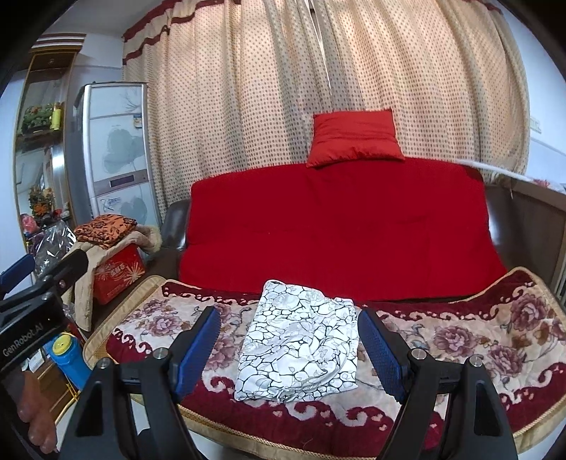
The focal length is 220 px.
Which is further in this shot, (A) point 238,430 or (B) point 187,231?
(B) point 187,231

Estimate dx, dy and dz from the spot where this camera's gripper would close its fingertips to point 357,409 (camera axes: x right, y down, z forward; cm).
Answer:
(13.9, 28.4, 20.0)

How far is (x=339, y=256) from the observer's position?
2.526ft

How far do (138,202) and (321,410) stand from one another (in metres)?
1.50

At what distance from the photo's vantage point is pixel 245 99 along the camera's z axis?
992 mm

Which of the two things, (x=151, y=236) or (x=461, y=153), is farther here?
(x=151, y=236)

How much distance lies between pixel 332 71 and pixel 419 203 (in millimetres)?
841

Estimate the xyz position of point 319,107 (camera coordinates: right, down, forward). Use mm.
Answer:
(174, -744, 984)

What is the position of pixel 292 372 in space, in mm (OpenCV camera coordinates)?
(10, 220, 342)

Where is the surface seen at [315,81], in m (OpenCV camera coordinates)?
(0.156, -0.887, 0.917)

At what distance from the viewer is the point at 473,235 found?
1.998 feet

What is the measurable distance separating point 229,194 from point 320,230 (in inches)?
18.64

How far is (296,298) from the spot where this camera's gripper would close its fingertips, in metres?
0.46

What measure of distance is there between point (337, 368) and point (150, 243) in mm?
1085

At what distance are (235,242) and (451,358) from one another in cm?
89.7

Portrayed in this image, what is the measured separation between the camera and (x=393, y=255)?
69.2 cm

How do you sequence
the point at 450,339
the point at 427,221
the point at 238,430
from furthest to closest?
the point at 427,221
the point at 450,339
the point at 238,430

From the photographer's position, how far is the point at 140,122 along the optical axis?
3.532ft

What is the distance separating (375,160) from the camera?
76.6 cm

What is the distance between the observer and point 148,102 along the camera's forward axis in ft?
3.56

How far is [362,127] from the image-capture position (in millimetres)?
867

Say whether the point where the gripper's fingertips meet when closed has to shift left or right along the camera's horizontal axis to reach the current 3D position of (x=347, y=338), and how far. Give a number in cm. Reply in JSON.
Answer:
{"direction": "right", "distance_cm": 13.2}

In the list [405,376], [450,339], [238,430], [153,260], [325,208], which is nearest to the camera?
[405,376]

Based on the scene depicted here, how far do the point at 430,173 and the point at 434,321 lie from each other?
55.1 centimetres

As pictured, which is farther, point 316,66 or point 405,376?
point 316,66

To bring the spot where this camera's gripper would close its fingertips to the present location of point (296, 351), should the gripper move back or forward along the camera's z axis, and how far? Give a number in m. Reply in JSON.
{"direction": "forward", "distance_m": 0.256}

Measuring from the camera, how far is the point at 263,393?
0.35 metres
